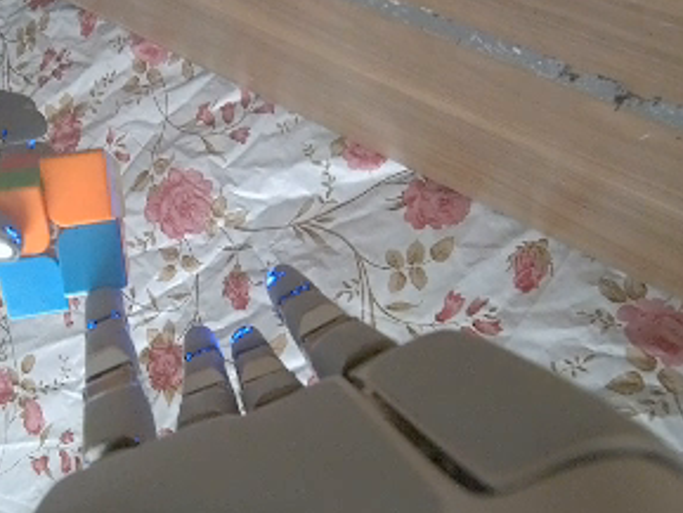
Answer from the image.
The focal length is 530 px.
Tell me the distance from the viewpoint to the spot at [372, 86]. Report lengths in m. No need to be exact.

0.44 meters

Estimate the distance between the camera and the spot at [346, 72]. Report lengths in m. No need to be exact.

0.43 meters

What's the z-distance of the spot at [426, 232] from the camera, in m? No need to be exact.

0.57 meters

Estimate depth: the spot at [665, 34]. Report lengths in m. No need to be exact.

0.26 meters

